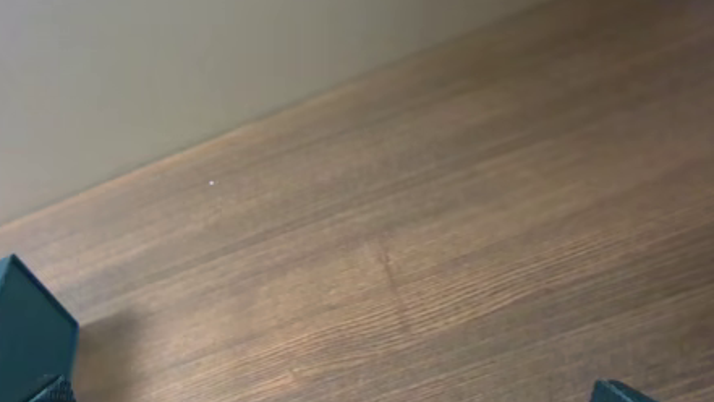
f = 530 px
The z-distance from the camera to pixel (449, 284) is 33.2 cm.
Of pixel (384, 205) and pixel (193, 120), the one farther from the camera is pixel (193, 120).
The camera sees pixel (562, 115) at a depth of 44.2 cm.
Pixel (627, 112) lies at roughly 42.0 cm from the camera.
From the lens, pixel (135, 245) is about 47.9 cm away.
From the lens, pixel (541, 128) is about 43.7 cm away.
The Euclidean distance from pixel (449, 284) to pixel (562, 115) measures 19.9 cm.
